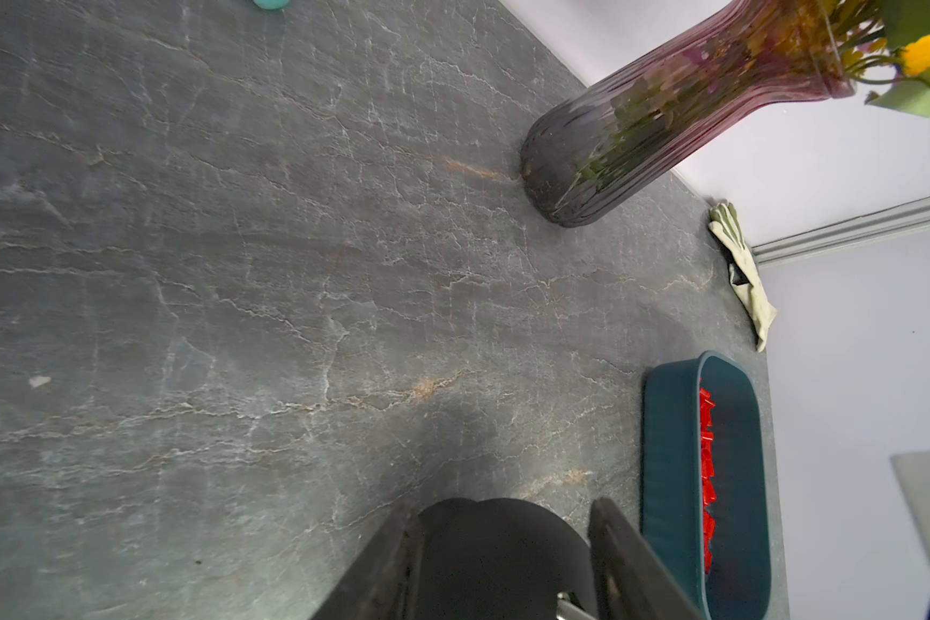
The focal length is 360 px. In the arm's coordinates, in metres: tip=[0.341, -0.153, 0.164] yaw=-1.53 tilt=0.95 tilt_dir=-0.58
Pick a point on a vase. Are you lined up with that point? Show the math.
Vase: pixel (756, 57)
Spot straight below the gripper: (334, 466)
Gap right in the picture ≈ 0.154 m
Gap up in the picture ≈ 0.213 m
Picture right, in the arm's axes = (cos(yaw), sin(yaw)) = (cos(-1.53), sin(-1.53)) = (0.041, -0.999)
Picture up, in the arm's axes = (-sin(yaw), cos(yaw)) = (0.999, 0.041)
Move = gap right × picture right + gap up × picture up = 0.154 × (0.041, -0.999) + 0.213 × (0.999, 0.041) = (0.219, -0.145) m
Target = tip + move = (0.341, -0.153) + (0.219, -0.145) = (0.560, -0.298) m
Distance to move = √(0.219² + (-0.145)²) = 0.263 m
Lined up (within 0.02 m)? 0.263 ≥ 0.02, so no
